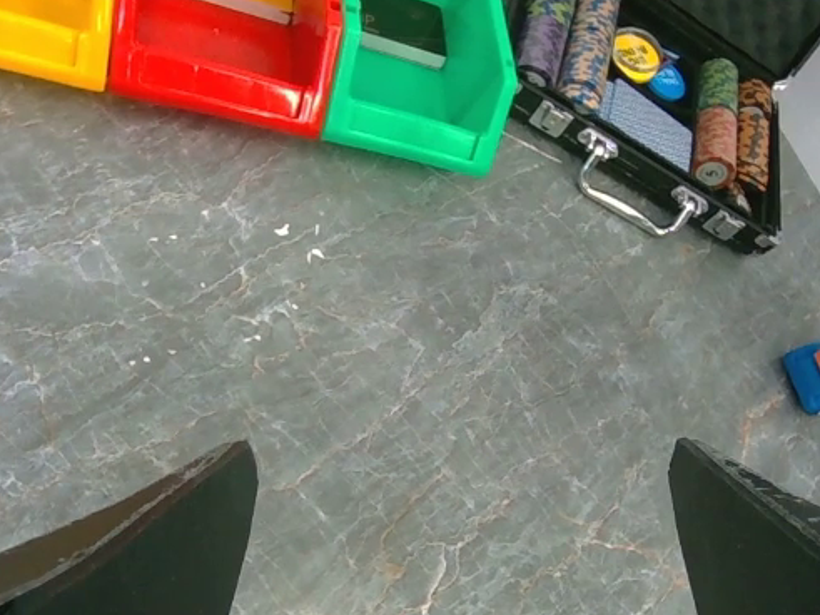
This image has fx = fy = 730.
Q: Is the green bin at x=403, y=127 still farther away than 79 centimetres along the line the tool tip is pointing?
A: Nope.
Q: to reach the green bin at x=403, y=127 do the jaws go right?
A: Nope.
